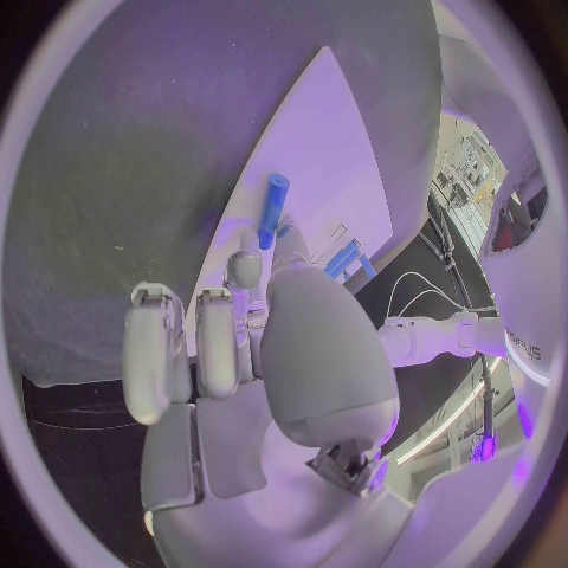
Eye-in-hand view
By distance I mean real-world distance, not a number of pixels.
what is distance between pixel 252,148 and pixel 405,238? 617 millimeters
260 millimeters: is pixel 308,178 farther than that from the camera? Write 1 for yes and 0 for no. 0
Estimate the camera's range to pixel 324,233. 179 millimeters
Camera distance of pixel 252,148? 85 millimeters
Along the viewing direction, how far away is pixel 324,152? 102 millimeters
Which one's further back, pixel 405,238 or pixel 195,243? Pixel 405,238
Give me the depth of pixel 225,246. 129 millimeters
